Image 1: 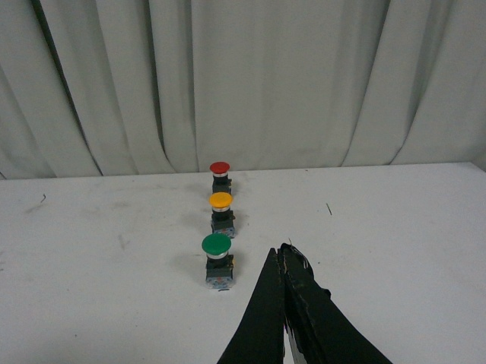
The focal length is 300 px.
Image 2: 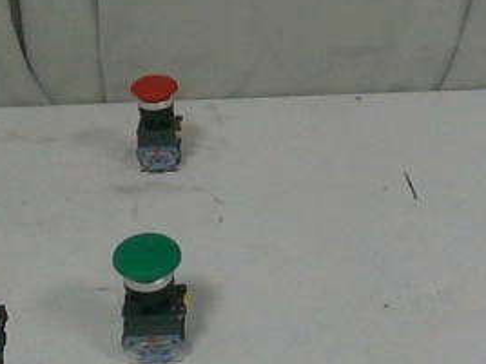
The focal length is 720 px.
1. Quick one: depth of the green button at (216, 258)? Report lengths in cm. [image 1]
~38 cm.
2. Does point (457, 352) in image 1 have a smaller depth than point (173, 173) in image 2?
Yes.
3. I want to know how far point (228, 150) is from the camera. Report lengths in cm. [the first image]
~67 cm.
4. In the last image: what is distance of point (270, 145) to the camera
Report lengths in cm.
~64 cm.
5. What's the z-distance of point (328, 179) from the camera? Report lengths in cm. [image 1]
~67 cm.
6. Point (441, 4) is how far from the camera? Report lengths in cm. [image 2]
~66 cm.
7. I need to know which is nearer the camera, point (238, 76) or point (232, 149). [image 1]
Point (238, 76).
